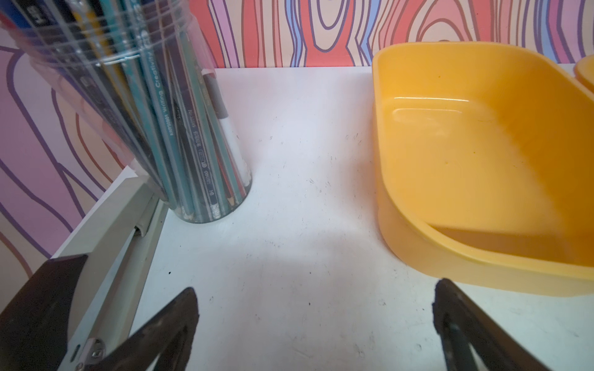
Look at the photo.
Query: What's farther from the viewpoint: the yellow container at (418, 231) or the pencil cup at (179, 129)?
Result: The pencil cup.
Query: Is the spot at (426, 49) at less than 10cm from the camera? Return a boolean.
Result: False
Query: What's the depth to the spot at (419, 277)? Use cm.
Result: Approximately 16cm.
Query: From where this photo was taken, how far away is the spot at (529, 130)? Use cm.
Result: Approximately 20cm.
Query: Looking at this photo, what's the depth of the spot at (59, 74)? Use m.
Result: Approximately 0.10m.
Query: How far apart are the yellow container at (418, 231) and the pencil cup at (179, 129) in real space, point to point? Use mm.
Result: Approximately 156mm.
